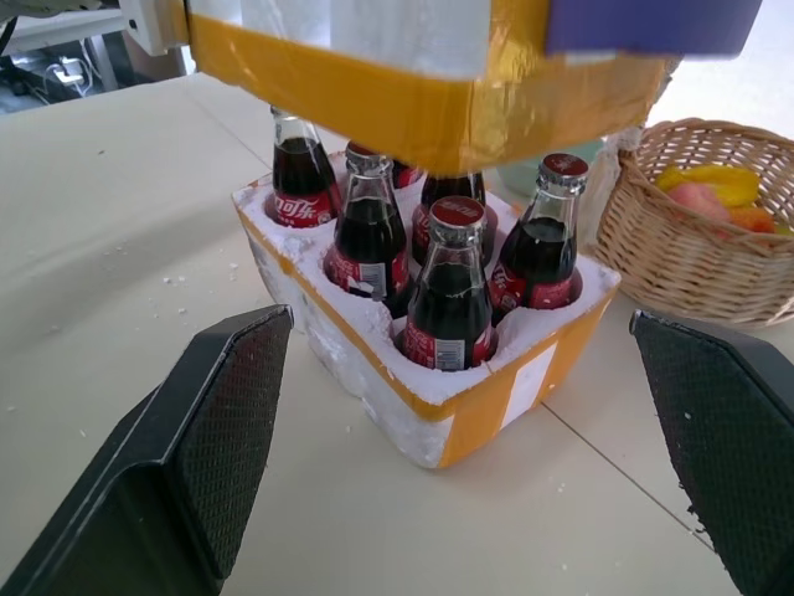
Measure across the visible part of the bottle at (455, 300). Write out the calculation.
Real size ≈ 9.7 cm
Opposite edges: (444, 369), (472, 199)
Apparent size = √((472 - 444)² + (369 - 199)²) = 172 px
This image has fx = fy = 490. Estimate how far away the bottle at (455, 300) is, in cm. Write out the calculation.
Distance = focal length × real size / apparent size = 490 × 9.7 / 172 = 27.6 cm
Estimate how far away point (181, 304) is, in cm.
43.9
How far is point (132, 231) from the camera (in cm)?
51.2
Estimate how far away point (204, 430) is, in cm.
6.2
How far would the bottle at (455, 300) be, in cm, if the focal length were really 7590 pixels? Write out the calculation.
Distance = focal length × real size / apparent size = 7590 × 9.7 / 172 = 428.0 cm
